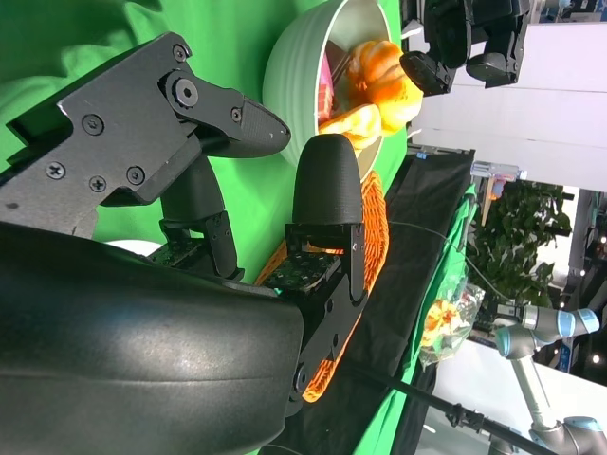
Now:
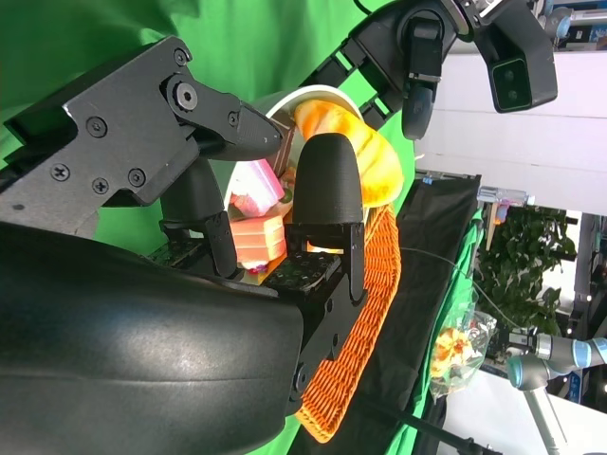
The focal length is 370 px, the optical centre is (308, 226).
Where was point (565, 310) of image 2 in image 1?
[558, 284]
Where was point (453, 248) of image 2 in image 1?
[445, 223]
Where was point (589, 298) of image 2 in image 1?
[582, 273]
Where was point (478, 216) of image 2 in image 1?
[471, 191]
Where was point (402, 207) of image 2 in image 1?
[393, 182]
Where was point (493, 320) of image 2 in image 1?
[482, 292]
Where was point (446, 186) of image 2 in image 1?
[439, 161]
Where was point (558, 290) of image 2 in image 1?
[551, 265]
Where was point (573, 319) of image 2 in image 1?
[566, 294]
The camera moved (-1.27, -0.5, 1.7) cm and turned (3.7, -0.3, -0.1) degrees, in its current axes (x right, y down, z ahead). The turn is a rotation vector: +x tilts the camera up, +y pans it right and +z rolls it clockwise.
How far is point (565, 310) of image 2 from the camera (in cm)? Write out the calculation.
Match in image 1: (558, 284)
Lens distortion: small
With the camera's turn undone = (558, 284) rotated by (-3.7, 0.3, 0.1) degrees = (564, 309)
Shift in x = 564 - 565 = -1 px, too small to triangulate
Depth ≈ 480.2 cm
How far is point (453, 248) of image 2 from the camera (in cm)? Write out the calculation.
Match in image 1: (445, 223)
Lens distortion: small
With the camera's turn undone = (445, 223) rotated by (-3.7, 0.3, 0.1) degrees = (447, 247)
Shift in x = 447 - 453 = -6 px, too small to triangulate
Depth ≈ 112.4 cm
